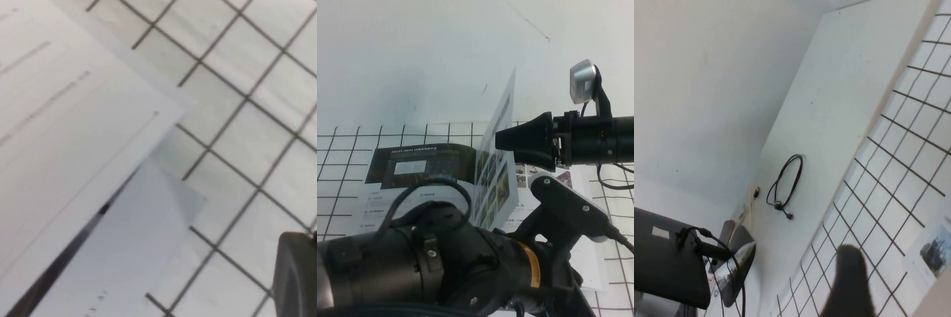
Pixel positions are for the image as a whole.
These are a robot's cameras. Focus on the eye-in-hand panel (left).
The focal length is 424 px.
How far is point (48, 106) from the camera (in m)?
0.27
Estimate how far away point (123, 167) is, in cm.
26.5
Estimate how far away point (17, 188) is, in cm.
24.7
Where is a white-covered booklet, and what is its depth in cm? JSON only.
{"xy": [134, 256], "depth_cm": 26.9}
